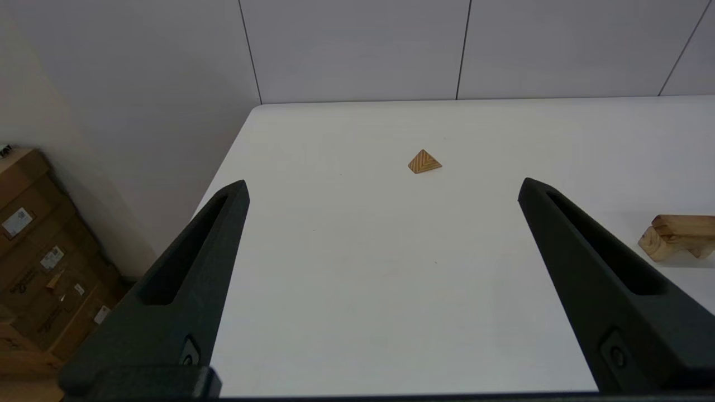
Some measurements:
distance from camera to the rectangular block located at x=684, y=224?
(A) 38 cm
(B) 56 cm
(A)

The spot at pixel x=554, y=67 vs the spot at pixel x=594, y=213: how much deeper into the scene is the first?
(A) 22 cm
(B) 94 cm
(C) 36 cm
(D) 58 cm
(A)

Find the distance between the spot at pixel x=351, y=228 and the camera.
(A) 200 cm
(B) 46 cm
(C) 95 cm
(B)

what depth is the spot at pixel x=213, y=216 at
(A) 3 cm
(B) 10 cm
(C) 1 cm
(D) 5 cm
(B)

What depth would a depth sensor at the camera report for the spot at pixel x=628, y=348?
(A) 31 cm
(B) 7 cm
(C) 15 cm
(B)

